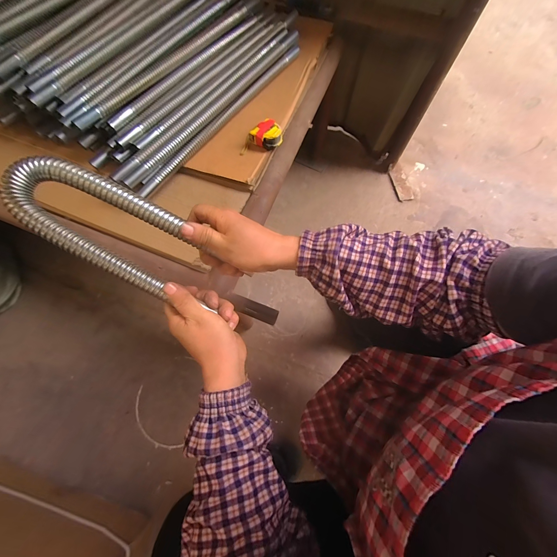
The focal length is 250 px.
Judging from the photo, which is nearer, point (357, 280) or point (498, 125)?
point (357, 280)

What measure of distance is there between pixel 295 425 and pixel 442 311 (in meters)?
0.615

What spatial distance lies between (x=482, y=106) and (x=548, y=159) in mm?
375

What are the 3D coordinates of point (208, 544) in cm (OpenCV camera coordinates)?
(-6.2, 23.7, 21.9)

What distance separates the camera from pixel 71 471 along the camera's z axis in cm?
70.0

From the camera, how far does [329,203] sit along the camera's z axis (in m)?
0.969

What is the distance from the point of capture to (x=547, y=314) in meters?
0.199

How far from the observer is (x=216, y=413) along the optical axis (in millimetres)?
252

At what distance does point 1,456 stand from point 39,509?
275 millimetres

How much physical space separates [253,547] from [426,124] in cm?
147.7

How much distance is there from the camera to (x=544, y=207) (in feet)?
3.185

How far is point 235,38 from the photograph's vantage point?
631 millimetres

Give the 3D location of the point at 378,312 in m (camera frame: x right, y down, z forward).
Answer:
(0.125, 0.043, 0.308)

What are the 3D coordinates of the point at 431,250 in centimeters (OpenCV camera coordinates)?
(17.8, -3.3, 28.8)

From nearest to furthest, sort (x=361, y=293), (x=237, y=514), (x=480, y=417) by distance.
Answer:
(x=480, y=417), (x=237, y=514), (x=361, y=293)

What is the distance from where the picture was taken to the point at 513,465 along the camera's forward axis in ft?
0.516

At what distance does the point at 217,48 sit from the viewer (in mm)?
608

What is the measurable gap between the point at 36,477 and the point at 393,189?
1.504 m

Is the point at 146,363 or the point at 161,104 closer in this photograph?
the point at 161,104

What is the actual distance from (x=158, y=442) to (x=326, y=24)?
1.305 metres

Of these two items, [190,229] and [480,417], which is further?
[190,229]

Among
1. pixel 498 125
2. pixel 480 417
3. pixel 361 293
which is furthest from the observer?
pixel 498 125

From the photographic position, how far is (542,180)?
1012 millimetres
